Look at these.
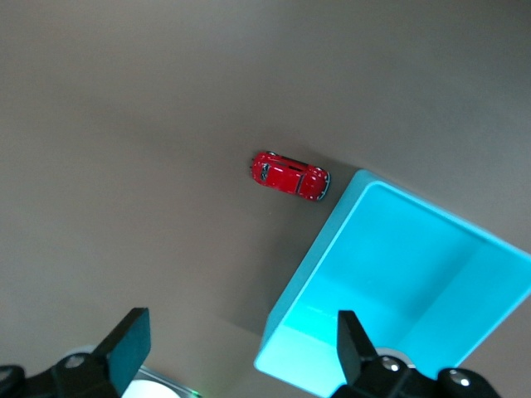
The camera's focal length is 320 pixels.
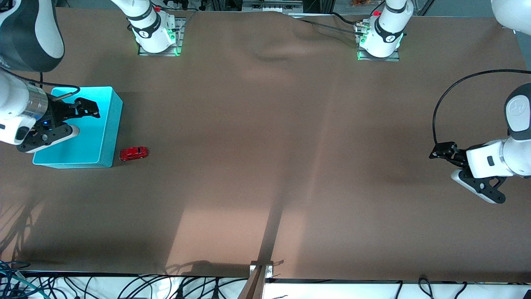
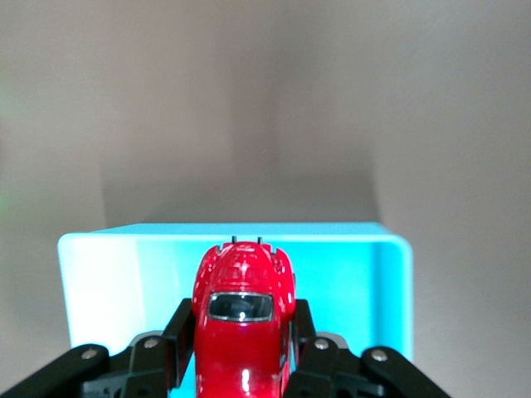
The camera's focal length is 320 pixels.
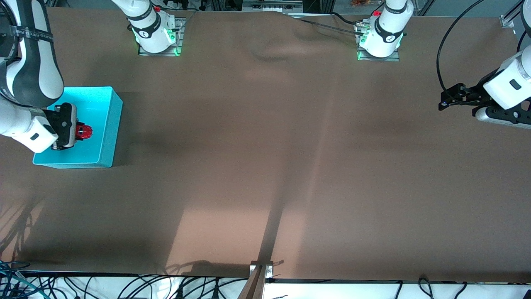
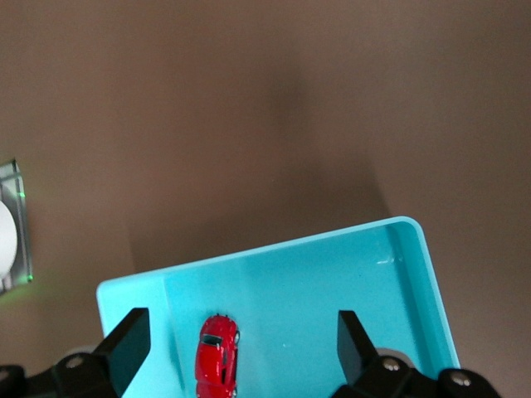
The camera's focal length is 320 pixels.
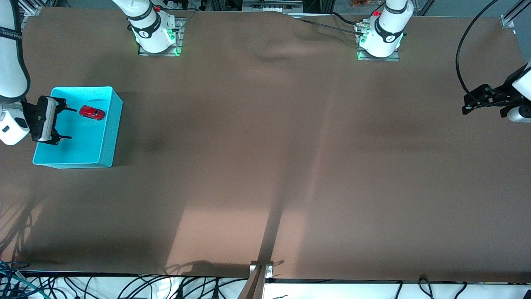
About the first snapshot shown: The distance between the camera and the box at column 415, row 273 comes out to 45.2 centimeters.
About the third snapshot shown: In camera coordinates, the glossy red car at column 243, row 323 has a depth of 12.5 centimeters.
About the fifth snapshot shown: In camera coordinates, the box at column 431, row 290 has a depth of 25.4 centimeters.
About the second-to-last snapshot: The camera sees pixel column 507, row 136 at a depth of 31.3 centimeters.
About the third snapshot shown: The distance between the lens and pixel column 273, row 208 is 31.7 centimeters.
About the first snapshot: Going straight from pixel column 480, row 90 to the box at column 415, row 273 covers 24.8 centimeters.
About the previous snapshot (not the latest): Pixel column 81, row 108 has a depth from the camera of 45.3 centimeters.
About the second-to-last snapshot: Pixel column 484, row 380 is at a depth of 9.6 centimeters.
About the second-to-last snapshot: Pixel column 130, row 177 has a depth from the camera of 43.0 centimeters.
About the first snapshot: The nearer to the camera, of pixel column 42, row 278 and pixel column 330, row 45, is pixel column 330, row 45.
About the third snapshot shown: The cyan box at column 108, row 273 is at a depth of 29.7 centimeters.
